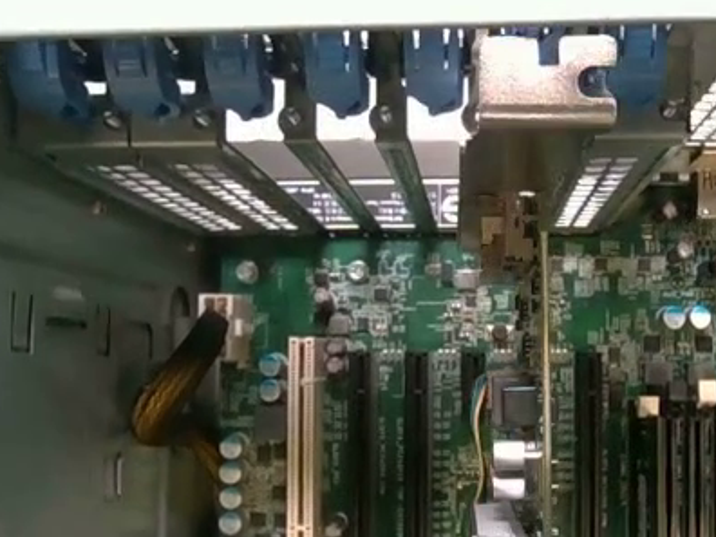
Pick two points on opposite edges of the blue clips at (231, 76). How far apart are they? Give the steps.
Actual size ≈ 1.2 cm
Edges: (207, 80), (268, 72)
Size in the image = √((268 − 207)² + (80 − 72)²) = 62 px
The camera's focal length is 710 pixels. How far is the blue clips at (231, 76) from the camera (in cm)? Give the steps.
Depth = focal length × actual size ÷ size in the image = 710 × 1.2 ÷ 62 = 13.7 cm
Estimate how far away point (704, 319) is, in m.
0.25
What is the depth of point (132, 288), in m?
0.22
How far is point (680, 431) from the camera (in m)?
0.25
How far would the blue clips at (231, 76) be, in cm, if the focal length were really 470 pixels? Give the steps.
Depth = focal length × actual size ÷ size in the image = 470 × 1.2 ÷ 62 = 9.1 cm
